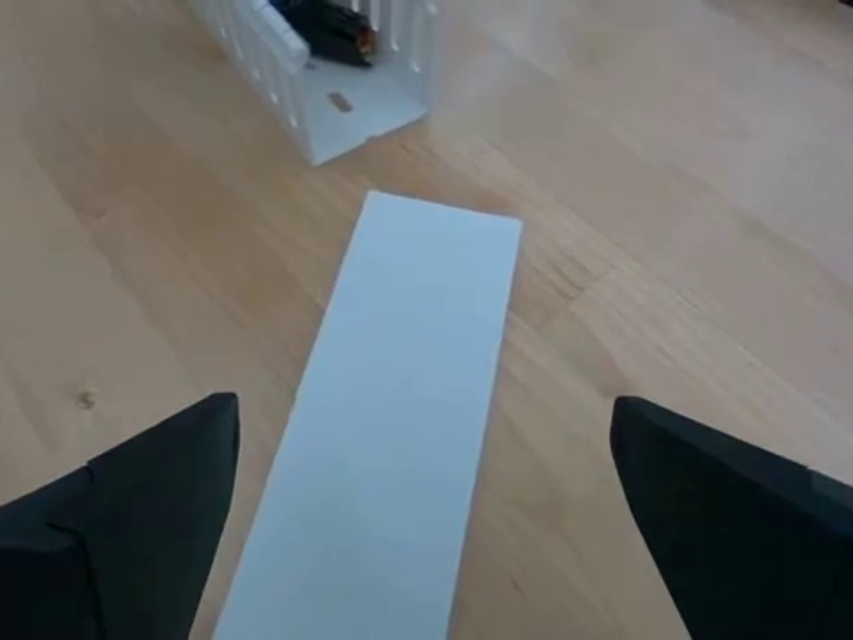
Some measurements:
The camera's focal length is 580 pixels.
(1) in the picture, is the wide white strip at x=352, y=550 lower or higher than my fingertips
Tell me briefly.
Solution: In the picture, the wide white strip at x=352, y=550 appears lower than the fingertips.
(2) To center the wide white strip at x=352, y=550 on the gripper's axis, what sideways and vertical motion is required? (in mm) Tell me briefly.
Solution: Shift 13 millimeters to the left and 50 millimeters down.
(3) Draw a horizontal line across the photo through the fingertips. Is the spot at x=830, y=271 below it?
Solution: No.
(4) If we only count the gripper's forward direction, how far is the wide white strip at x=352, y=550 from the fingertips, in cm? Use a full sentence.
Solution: The axial distance from the jaws to the wide white strip at x=352, y=550 is 2.1 centimeters.
